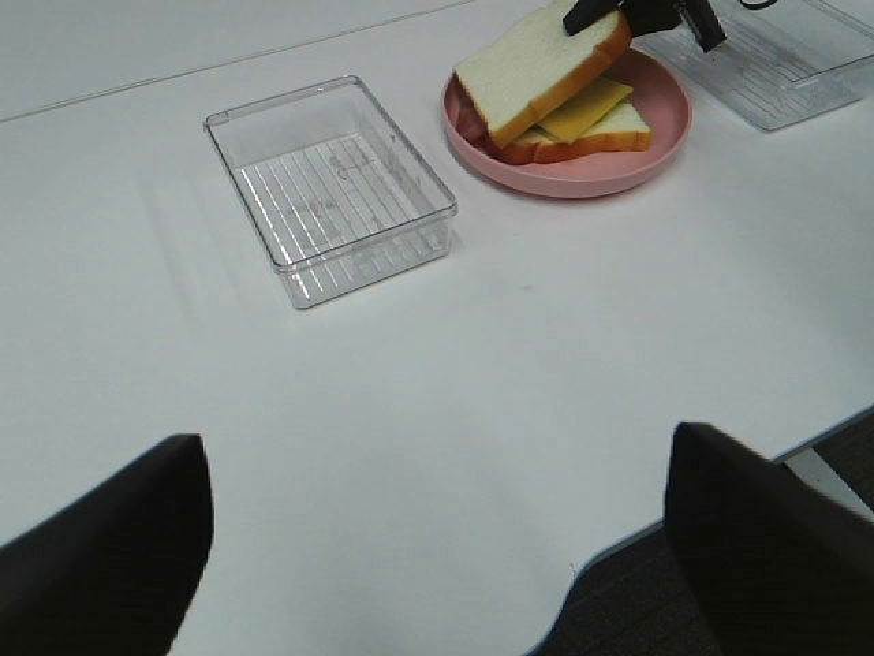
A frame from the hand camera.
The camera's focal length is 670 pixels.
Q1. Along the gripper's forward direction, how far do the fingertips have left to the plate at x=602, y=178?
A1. I'd say 409mm.

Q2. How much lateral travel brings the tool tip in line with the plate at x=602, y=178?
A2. 134mm right, more or less.

